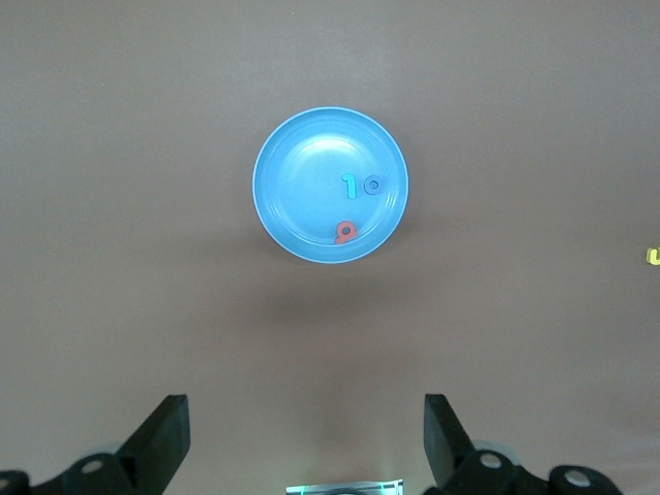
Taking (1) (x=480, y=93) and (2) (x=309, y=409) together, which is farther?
(2) (x=309, y=409)

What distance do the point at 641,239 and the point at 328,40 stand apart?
50.9 centimetres

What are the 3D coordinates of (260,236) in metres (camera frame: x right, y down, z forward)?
(-0.099, -0.021, 0.545)

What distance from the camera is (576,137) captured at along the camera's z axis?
0.521 meters

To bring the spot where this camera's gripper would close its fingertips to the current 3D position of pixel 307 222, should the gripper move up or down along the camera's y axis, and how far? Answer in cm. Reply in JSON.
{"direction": "up", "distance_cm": 10.2}

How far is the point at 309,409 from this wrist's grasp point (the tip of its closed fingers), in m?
0.489

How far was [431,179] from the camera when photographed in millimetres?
532

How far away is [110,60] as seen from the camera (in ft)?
1.580

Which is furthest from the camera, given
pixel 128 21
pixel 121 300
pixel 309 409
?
pixel 309 409

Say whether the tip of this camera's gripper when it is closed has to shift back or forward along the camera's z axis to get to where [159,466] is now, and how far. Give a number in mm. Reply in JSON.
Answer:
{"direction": "back", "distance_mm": 40}

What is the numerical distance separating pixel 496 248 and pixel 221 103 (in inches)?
16.33

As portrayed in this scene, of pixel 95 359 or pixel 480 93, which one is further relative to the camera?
pixel 95 359

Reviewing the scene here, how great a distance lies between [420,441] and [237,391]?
301mm

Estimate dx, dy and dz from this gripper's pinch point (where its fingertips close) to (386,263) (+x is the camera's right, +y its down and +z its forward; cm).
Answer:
(8.4, -4.6, 39.6)

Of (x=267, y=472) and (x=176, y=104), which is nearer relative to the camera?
(x=176, y=104)

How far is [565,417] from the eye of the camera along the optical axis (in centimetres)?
63.4

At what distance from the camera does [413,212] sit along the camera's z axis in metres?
0.543

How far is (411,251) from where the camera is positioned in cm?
55.6

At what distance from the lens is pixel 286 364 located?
595 mm

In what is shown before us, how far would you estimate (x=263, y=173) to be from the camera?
1.655 ft

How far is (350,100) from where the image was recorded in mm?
503

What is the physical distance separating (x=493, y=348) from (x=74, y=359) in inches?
24.54

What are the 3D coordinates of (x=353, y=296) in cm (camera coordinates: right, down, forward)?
(2.8, 6.3, 57.1)

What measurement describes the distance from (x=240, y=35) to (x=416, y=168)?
27.2cm

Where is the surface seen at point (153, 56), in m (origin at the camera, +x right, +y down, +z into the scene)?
(-0.219, -0.238, 0.482)

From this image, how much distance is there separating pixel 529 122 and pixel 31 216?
66.8 centimetres

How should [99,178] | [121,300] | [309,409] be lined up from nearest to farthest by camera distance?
[99,178] → [121,300] → [309,409]
